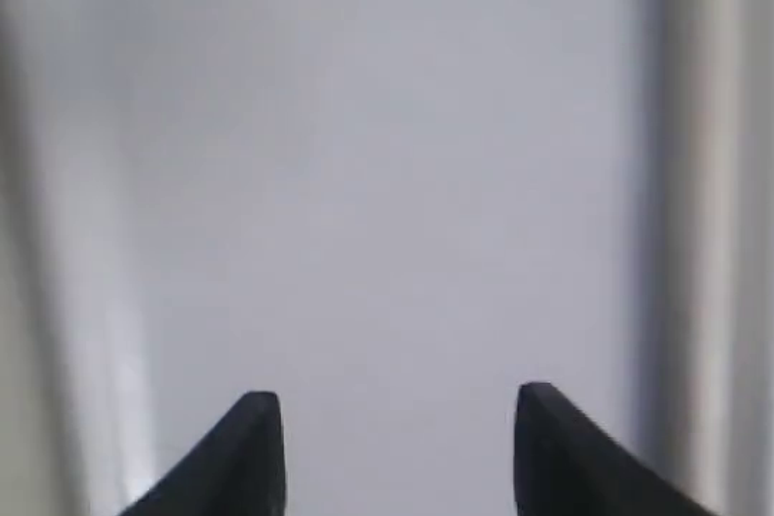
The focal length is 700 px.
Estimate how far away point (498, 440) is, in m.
0.208
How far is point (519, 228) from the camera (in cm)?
19.9
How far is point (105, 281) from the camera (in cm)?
19.9
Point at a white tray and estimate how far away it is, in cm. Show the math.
Position in the image: (361, 188)
Edges: (52, 272), (638, 272)
Size in pixels = 638 − 52 = 586 px
Actual size ≈ 16.6 cm
Depth = focal length × actual size ÷ size in pixels = 700 × 16.6 ÷ 586 = 19.8 cm
